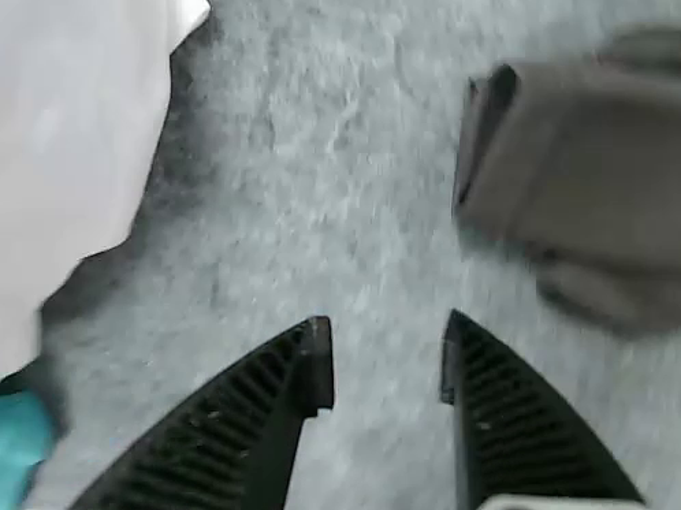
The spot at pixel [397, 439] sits 8.8 inches from the camera.
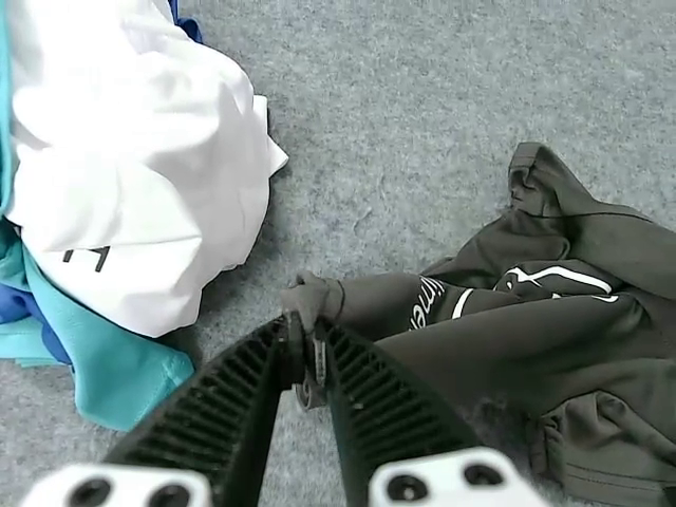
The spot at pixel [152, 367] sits 11.2 inches from the camera.
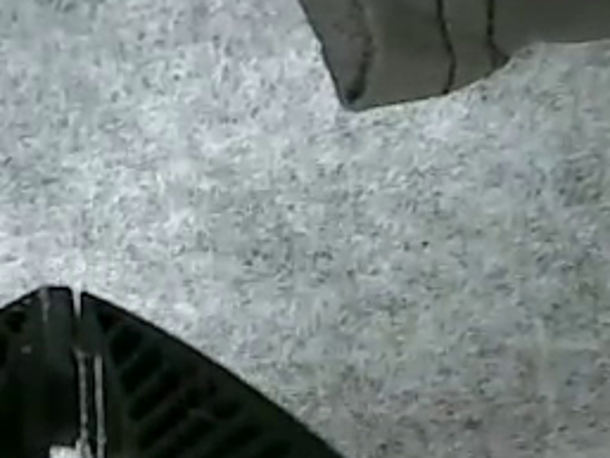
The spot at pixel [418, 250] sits 7.4 inches from the camera.
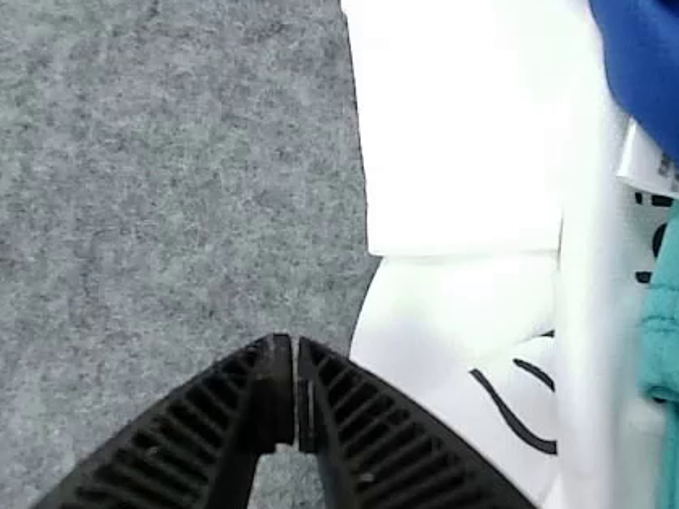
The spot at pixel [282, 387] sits 4.8 inches from the camera.
